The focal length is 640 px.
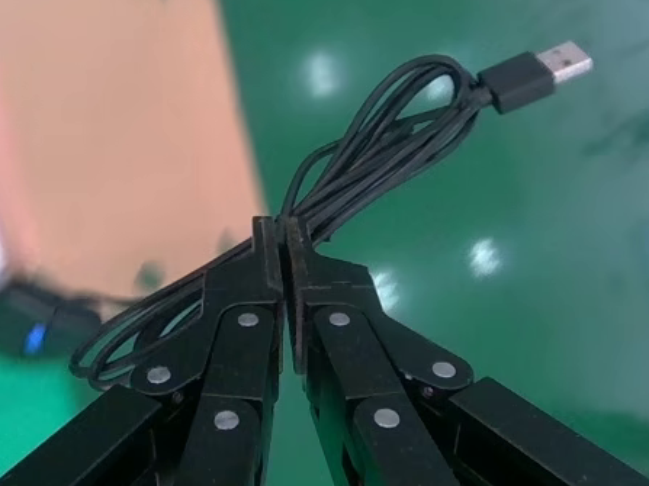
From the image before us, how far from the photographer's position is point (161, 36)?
22.98 inches

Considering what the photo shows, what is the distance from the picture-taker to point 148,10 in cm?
57.7

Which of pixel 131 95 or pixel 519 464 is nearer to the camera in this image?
pixel 519 464

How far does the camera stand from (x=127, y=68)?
553 millimetres

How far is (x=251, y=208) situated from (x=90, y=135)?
0.18 metres

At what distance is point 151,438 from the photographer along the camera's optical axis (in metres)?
0.09

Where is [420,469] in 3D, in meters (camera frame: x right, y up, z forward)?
(0.012, -0.028, 0.082)

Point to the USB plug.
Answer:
(545, 73)

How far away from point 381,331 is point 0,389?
0.45 m

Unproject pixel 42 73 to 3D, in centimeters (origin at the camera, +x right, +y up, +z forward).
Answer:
(-23.2, 14.0, 49.3)

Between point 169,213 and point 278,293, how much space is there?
18.34 inches

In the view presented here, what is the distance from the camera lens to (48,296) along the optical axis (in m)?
0.47

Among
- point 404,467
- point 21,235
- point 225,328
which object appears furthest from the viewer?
point 21,235

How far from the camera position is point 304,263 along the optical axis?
5.44 inches

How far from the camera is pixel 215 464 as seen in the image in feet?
0.26

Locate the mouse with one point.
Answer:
[29,319]

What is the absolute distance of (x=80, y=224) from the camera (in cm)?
50.6

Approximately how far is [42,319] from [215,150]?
23.9 centimetres

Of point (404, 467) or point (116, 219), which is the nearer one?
point (404, 467)
